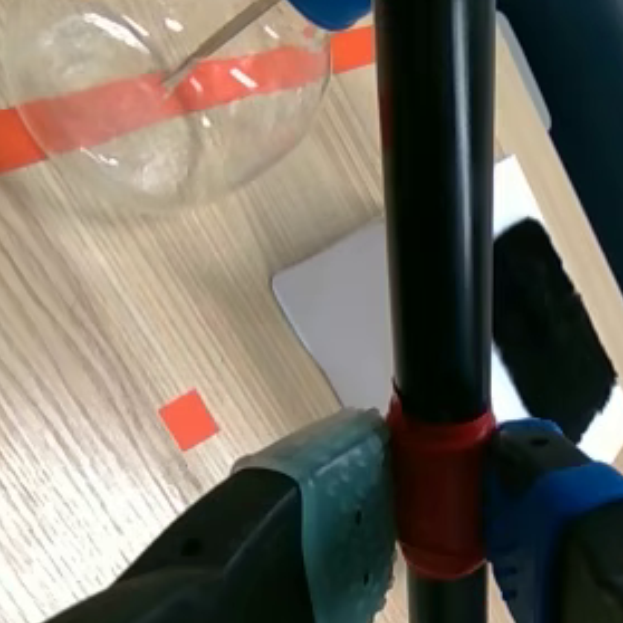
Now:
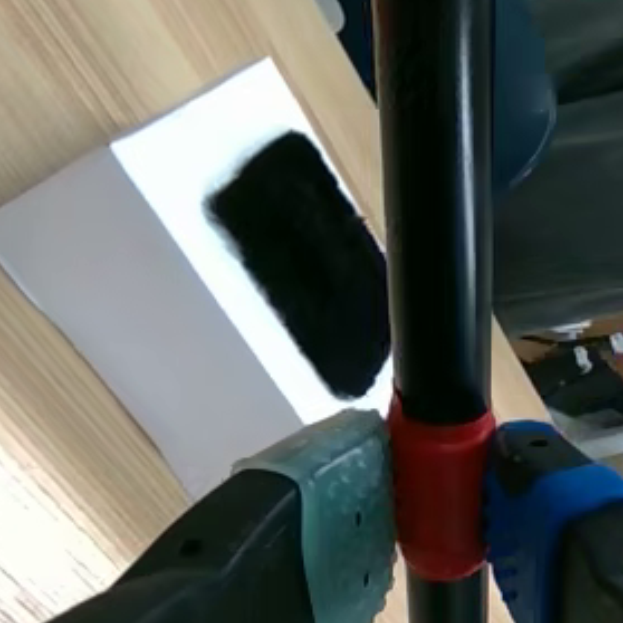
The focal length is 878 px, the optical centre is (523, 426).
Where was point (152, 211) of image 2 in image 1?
hidden
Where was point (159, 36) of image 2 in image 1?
hidden
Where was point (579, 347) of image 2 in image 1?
out of view
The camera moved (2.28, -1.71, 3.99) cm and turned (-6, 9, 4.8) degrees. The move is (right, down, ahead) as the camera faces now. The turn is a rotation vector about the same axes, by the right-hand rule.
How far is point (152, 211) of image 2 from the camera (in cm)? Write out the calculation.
Same point in image 1: hidden, so can't triangulate
Estimated depth ≈ 28.9 cm
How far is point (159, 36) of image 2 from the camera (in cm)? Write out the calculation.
Same point in image 1: hidden, so can't triangulate
Estimated depth ≈ 41.6 cm
